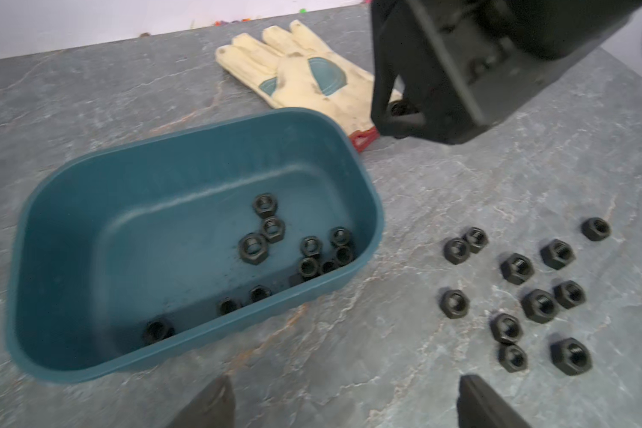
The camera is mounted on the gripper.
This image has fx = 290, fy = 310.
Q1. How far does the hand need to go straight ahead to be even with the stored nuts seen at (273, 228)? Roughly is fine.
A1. 18 cm

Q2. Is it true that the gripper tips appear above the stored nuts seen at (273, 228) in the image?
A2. no

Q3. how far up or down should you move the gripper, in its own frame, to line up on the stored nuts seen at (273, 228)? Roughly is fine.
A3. down by 4 cm

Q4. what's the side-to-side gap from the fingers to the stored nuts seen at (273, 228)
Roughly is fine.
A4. left by 6 cm

